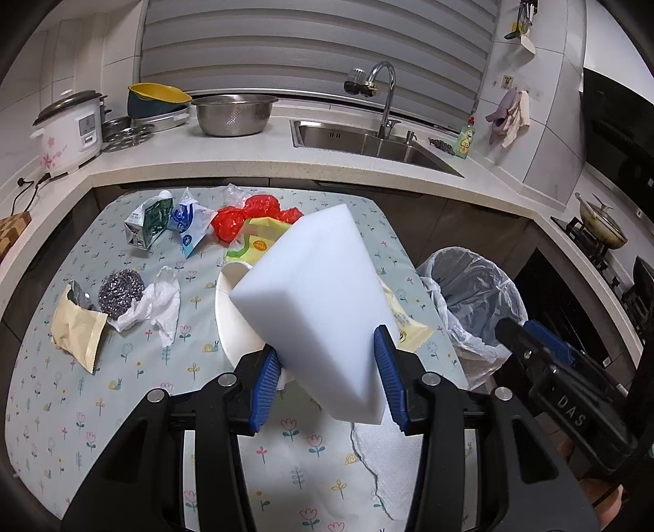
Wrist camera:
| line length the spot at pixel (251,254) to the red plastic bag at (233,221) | 3.1 inches |
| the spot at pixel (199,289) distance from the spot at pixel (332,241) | 10.7 inches |
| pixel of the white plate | (233,327) |
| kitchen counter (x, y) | (245,155) |
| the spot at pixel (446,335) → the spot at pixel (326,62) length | 42.9 inches |
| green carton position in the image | Not in view |
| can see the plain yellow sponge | False |
